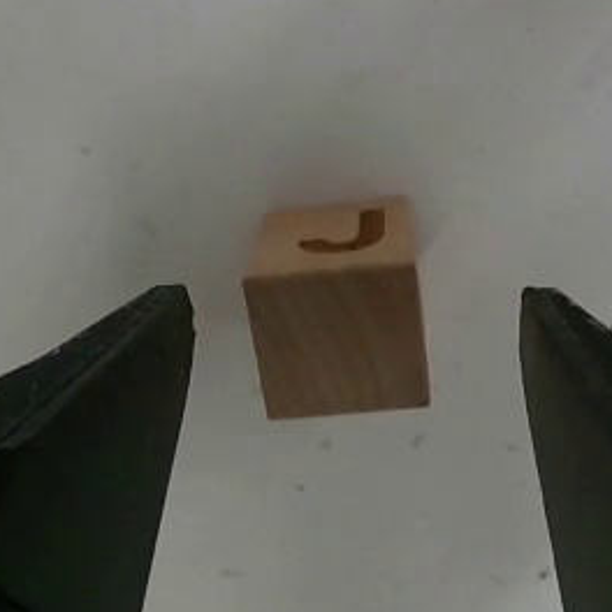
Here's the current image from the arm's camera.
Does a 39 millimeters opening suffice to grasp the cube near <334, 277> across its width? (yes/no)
yes
